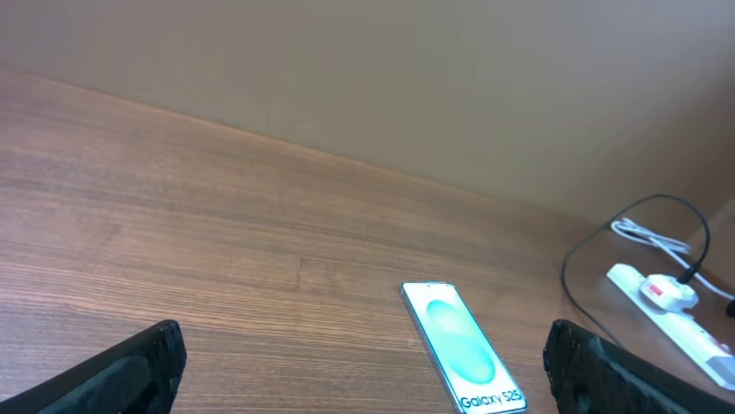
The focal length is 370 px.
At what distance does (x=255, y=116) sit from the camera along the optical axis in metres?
0.572

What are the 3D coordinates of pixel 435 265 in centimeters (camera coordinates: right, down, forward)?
(8.2, 6.9, 45.3)

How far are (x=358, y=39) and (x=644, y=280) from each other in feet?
1.794

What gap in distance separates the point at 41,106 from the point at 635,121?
0.915m

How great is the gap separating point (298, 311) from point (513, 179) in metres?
0.543

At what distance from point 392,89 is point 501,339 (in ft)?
1.282

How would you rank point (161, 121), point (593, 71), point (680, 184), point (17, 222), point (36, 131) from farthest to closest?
point (680, 184), point (593, 71), point (161, 121), point (36, 131), point (17, 222)

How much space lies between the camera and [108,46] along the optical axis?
0.489 m

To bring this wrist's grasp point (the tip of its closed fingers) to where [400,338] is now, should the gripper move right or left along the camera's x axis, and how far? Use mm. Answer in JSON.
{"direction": "right", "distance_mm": 29}

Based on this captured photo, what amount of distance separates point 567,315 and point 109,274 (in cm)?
49.0

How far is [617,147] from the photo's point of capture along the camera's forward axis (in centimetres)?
71.0

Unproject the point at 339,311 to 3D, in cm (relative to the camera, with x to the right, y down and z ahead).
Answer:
(-2.6, 9.2, 33.4)

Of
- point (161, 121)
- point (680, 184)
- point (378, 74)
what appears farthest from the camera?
point (680, 184)

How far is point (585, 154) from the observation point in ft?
2.323

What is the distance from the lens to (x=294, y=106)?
0.573 meters

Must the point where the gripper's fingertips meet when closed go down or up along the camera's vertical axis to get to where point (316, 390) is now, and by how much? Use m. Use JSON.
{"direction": "down", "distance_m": 0.095}

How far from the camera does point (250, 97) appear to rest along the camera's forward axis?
0.555 meters

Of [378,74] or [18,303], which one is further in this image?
[378,74]

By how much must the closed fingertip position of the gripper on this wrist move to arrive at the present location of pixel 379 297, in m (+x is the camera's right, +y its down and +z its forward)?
(0.012, 0.054, 0.274)

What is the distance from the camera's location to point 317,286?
34.9 cm

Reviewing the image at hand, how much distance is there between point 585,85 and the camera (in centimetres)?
62.8

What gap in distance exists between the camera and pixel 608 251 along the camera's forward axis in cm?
70.3

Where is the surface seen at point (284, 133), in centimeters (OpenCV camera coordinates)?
(-13.4, -11.8, 59.5)

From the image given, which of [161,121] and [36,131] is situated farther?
[161,121]

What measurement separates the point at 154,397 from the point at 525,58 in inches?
25.45

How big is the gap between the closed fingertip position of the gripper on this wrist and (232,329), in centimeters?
21.8

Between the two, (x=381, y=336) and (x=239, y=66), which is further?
(x=239, y=66)
